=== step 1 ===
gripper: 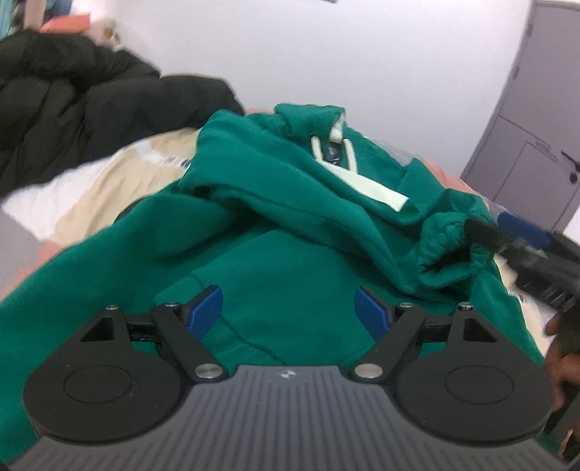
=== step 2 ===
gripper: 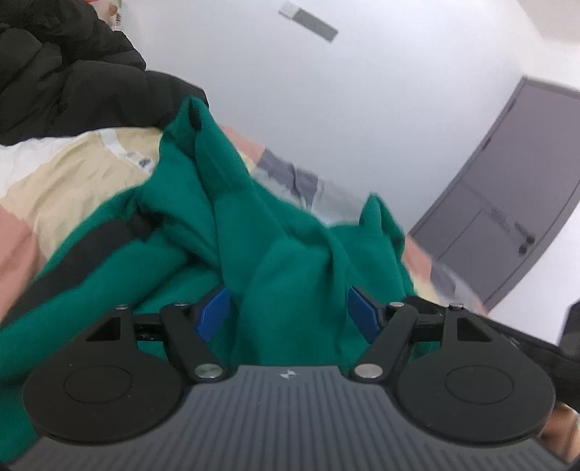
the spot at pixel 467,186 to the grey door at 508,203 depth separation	333 millimeters
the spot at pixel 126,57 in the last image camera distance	453 millimeters
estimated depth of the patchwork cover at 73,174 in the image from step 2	228 millimeters
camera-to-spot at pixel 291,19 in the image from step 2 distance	1121 millimeters
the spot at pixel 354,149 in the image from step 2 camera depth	1527 millimeters
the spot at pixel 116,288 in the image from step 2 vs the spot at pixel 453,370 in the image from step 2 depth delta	110 millimeters
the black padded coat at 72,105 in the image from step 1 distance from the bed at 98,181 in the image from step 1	163 millimeters
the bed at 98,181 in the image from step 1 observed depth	276 millimeters
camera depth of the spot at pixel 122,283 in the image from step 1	186 millimeters
